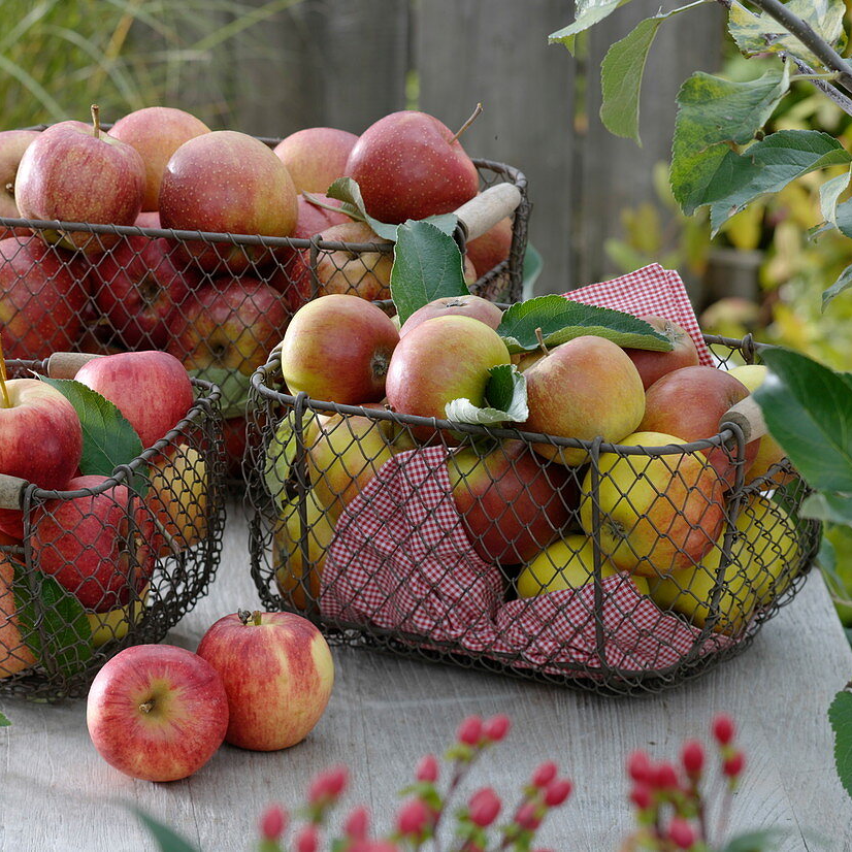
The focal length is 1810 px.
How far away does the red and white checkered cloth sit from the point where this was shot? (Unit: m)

1.018 m

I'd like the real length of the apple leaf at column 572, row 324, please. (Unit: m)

0.094 m

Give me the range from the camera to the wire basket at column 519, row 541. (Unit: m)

1.004 m

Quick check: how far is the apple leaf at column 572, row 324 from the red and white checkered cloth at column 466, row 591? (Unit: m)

0.164 m

